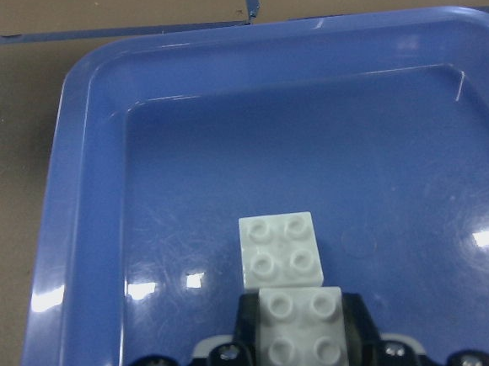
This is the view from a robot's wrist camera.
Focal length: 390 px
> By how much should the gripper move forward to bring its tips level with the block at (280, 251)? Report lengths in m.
That'd be 0.006 m.
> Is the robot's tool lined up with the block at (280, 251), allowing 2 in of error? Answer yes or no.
Yes.
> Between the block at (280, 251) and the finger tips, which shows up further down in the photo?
The finger tips are further down in the photo.
